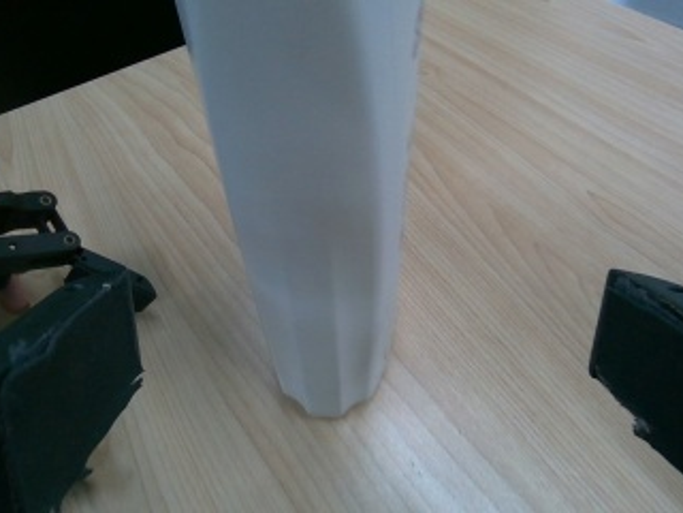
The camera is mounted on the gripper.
Input: Pixel <462, 112> and the bottle located at <319, 214>: which one is nearer to the camera?
Output: the bottle located at <319, 214>
Input: How much more remote from the camera is pixel <666, 251> than pixel <639, 456>?
Output: My estimate is 6.0 cm.
Input: How far apart are pixel <666, 251> and the bottle located at <319, 214> in real space, point to point?
Output: Close to 22.7 cm.
Input: Give me the depth of pixel <523, 67>.
Output: About 35.8 cm from the camera.
Input: Could you estimate how far pixel <652, 191> is from the camera?
Output: Somewhere near 27.7 cm.
Input: Could you estimate how far pixel <513, 473> is from the camera?
Output: Approximately 18.7 cm.
